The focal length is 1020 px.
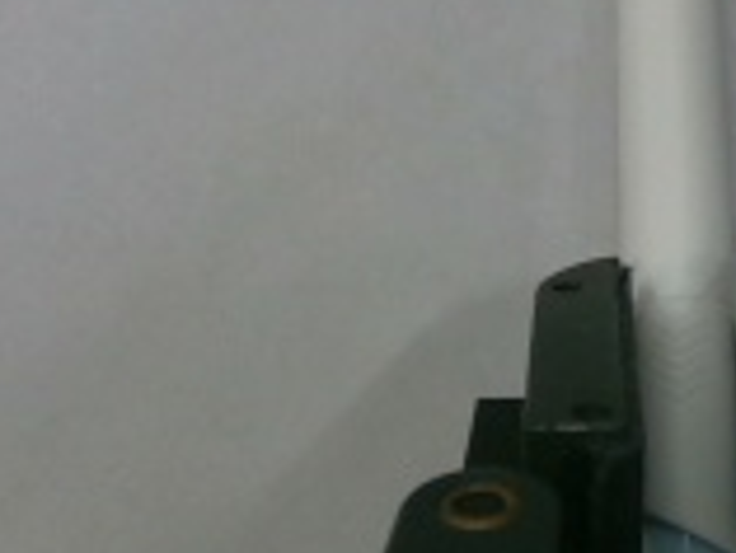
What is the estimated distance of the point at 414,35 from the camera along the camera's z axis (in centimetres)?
13.8

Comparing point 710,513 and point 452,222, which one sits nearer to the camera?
point 710,513

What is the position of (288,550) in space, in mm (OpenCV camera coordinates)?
(-8, 29, 113)

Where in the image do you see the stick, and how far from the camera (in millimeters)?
(663, 11), 111 millimeters

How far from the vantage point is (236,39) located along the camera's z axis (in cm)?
14.2

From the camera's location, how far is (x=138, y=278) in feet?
0.423

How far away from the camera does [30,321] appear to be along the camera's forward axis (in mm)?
129

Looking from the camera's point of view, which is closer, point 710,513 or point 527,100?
point 710,513

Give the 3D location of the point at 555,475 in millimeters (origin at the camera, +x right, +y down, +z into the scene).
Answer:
(13, 14, 71)

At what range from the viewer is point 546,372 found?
79 millimetres

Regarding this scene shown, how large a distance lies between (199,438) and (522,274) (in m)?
0.041

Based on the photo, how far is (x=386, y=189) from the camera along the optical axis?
129 mm

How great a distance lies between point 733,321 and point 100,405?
0.072m

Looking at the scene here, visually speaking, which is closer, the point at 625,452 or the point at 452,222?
the point at 625,452

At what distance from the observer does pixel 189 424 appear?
0.395 feet

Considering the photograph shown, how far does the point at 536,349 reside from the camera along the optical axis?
0.082 meters

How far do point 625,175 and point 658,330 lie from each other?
19mm
